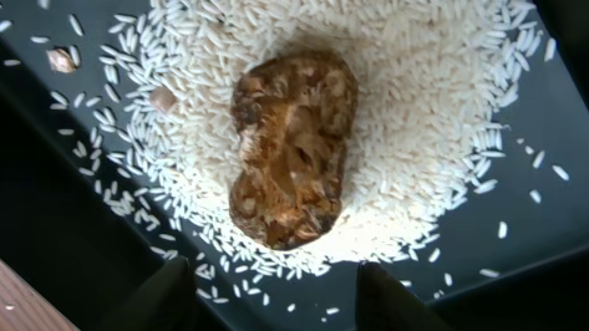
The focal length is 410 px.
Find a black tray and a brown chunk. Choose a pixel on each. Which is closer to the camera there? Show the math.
Black tray: at (558, 228), depth: about 13.9 cm
Brown chunk: at (295, 96), depth: about 11.4 cm
Depths: 11.4 < 13.9
Closer: brown chunk
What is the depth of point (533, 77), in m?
0.119
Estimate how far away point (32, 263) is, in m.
0.139
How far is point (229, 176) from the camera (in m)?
0.152
